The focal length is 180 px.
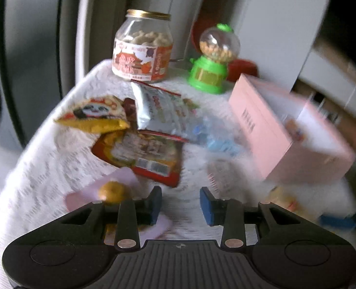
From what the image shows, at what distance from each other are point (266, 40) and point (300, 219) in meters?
0.963

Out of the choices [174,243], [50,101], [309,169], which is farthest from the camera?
[50,101]

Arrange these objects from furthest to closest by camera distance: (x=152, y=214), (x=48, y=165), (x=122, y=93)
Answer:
(x=122, y=93)
(x=48, y=165)
(x=152, y=214)

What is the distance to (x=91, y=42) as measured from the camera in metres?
0.448

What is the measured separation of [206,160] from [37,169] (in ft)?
0.643

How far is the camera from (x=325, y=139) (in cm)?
28.6

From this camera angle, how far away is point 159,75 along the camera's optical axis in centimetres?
34.1

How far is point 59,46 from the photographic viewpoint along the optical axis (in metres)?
0.425

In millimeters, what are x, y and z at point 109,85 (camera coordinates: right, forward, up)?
(-126, 303, 108)

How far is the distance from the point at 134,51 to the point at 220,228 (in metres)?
0.303

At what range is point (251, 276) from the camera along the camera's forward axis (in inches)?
1.62

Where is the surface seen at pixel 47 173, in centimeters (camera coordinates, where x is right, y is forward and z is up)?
(-13.4, 15.0, -2.9)

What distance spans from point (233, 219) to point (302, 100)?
16.15 inches

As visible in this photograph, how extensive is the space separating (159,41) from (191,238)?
0.314 meters

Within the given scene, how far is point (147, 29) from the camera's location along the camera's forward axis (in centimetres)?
28.0

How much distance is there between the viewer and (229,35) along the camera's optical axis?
306mm

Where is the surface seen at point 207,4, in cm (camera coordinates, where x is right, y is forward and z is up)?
(18.0, 87.4, 87.0)

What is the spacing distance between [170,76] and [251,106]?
0.666ft

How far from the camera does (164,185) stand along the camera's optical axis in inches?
7.06

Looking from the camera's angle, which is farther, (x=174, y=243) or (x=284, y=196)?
(x=284, y=196)

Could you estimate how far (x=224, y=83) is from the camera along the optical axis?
17.12 inches

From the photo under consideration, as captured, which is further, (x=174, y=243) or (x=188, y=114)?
(x=188, y=114)

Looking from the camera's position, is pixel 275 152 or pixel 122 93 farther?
pixel 122 93
